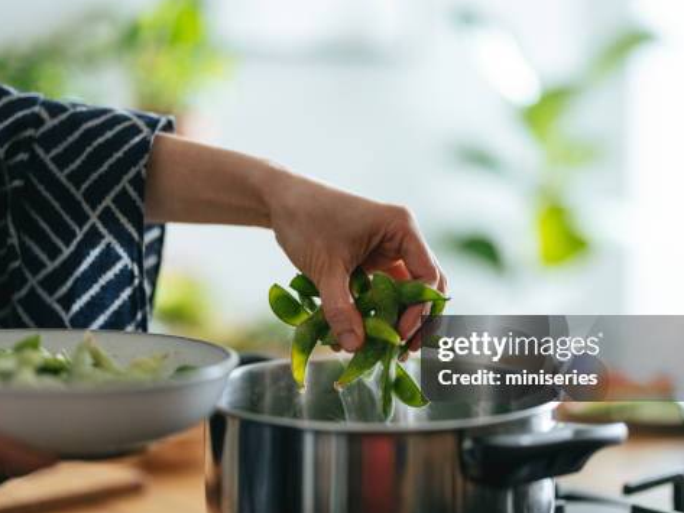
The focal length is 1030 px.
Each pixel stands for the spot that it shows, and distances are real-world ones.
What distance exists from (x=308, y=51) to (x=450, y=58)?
551mm

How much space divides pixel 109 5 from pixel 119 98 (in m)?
0.23

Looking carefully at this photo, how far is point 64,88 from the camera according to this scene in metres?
2.27

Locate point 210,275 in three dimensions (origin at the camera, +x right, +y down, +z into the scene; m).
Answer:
(-0.35, 0.05, 2.76)

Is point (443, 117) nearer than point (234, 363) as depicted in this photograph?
No

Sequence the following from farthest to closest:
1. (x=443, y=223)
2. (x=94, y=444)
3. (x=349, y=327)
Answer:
(x=443, y=223), (x=349, y=327), (x=94, y=444)

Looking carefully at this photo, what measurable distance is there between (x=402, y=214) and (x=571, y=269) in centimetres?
226

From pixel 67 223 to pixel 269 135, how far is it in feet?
6.13

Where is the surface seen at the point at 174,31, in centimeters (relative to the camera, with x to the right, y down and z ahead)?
(-38, -50, 230)

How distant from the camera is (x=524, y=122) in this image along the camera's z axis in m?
2.78

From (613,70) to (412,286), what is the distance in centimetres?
205

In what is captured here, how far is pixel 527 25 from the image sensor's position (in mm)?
3329

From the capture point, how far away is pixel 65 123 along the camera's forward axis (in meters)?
0.99

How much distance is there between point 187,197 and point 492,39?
1.89m

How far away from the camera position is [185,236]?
8.81ft

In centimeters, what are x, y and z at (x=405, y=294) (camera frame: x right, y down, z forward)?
(5, 3, 86)

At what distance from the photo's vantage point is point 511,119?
3.21 meters

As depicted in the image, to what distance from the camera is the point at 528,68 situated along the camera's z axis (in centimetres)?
277

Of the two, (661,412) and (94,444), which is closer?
(94,444)

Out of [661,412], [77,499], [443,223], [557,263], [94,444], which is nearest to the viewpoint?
[94,444]

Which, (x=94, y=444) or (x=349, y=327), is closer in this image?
(x=94, y=444)

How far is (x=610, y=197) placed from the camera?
3.31 meters

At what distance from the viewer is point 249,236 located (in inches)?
111
